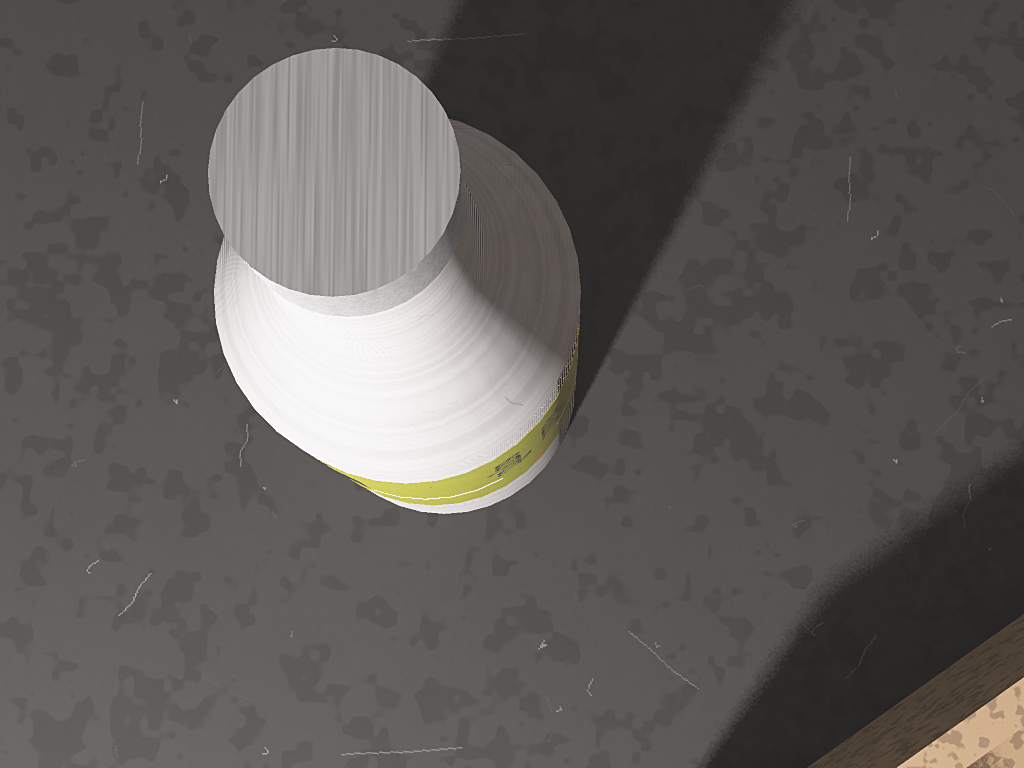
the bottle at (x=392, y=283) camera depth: 24.4 centimetres.
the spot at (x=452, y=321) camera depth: 29.3 centimetres.
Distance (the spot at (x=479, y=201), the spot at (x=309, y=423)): 4.8 centimetres.
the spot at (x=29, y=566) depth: 47.2 centimetres.
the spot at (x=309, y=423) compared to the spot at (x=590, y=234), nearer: The spot at (x=309, y=423).
